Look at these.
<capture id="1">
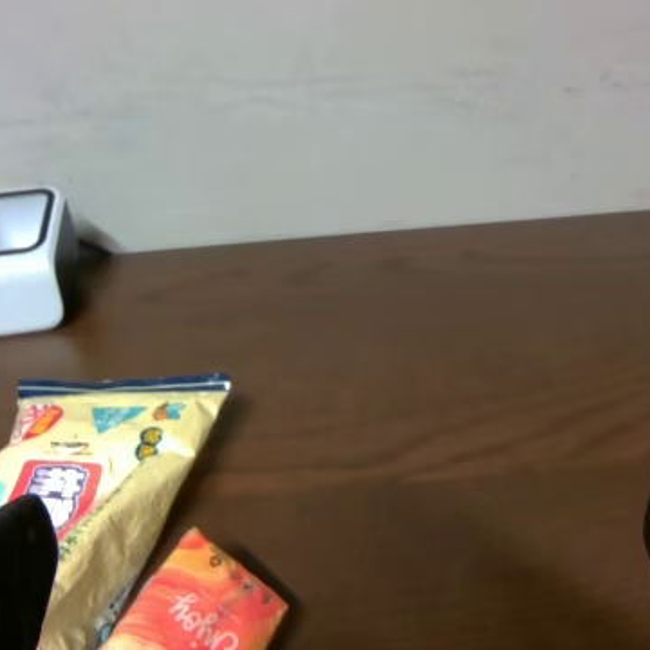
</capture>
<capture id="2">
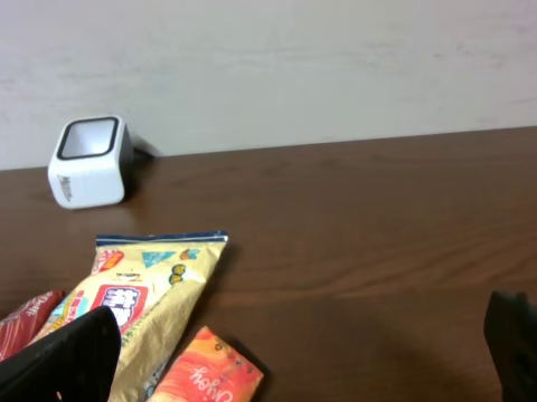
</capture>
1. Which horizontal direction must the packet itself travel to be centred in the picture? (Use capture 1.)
right
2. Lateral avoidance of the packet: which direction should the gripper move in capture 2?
right
